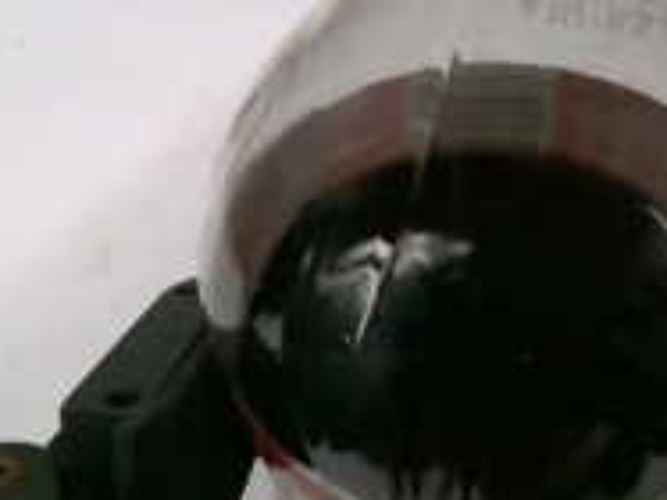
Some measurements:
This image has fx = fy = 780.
1. Need the farther of the spot at (187, 169) and the spot at (568, 348) from the camera.
The spot at (187, 169).
2. The spot at (176, 258) or the spot at (490, 62): which one is nearer the camera?
the spot at (490, 62)
3. Could you estimate how far the spot at (98, 23) is from the camera?
It's roughly 0.338 m from the lens.
4. Depth reading at the spot at (429, 448)?
0.068 m from the camera.
5. If you measured straight from the spot at (490, 62) to the spot at (176, 258) with a ruler, what would you get?
They're about 0.208 m apart.
6. If you measured straight from the spot at (568, 348) to the spot at (126, 316) with a ruler, what would you get?
Close to 0.201 m.
7. distance from camera to the spot at (126, 316)?
0.249 m.
8. Work out how far the spot at (187, 169) is from the spot at (429, 448).
approx 0.230 m
